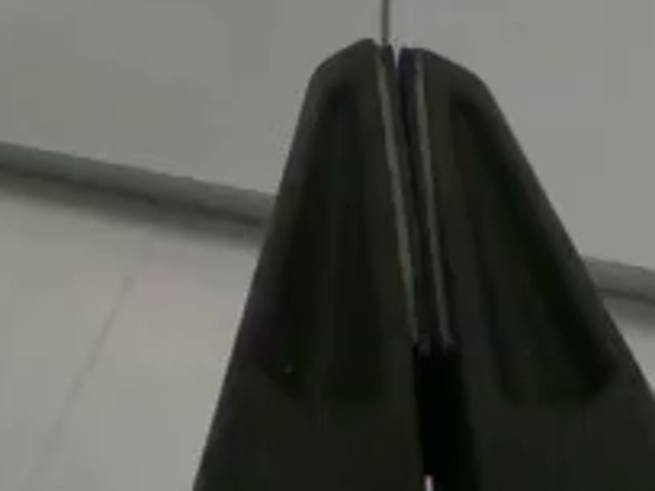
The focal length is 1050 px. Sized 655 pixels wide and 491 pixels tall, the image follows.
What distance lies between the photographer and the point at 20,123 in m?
0.898

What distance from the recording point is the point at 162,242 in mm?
900

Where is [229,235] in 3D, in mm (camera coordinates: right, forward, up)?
(-85, 900, 10)

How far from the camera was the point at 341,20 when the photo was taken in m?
0.705

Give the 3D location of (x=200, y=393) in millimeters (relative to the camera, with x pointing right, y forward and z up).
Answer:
(-98, 825, -110)

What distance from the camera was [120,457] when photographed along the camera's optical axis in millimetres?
794

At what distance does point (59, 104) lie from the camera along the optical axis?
2.826 feet

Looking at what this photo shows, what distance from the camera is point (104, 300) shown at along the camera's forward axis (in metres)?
0.871

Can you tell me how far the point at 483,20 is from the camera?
0.685 metres

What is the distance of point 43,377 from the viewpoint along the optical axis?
0.834 metres

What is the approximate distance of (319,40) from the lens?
0.723 m
